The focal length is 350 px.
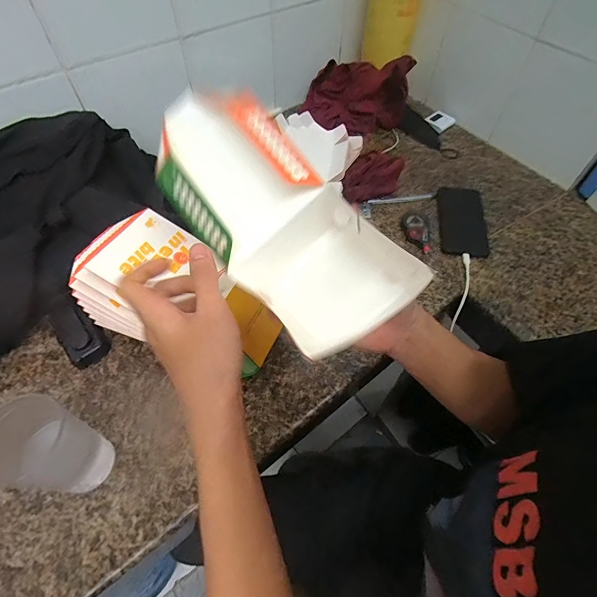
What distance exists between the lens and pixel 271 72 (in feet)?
2.611

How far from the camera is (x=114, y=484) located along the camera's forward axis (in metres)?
0.398

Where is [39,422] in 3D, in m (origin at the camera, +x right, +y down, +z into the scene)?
(-0.247, 0.118, 0.335)

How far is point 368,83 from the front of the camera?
78.8 centimetres

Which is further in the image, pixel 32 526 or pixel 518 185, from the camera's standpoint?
pixel 518 185

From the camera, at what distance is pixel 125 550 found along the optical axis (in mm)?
363

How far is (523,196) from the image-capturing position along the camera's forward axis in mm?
672

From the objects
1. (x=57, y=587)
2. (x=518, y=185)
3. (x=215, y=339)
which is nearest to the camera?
(x=215, y=339)

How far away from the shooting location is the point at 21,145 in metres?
0.498

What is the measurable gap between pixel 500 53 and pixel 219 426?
0.890 m

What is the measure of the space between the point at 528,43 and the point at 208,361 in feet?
2.625

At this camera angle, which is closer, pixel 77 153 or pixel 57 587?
pixel 57 587

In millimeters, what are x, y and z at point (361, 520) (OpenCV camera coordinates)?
(89, 313, 496)

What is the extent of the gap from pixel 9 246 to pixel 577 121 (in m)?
1.143

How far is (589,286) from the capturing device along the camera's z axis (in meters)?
0.552

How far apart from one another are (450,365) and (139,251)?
36.2 centimetres

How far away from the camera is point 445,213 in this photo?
638 millimetres

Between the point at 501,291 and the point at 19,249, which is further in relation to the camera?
the point at 501,291

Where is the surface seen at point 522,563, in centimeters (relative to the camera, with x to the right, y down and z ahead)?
(14.8, 17.5, 23.3)

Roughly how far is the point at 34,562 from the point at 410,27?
1078mm

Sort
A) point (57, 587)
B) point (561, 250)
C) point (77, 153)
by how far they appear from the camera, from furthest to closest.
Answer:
point (561, 250)
point (77, 153)
point (57, 587)

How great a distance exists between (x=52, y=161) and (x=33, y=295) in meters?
0.191

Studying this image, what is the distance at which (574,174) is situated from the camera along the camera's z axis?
106.6cm
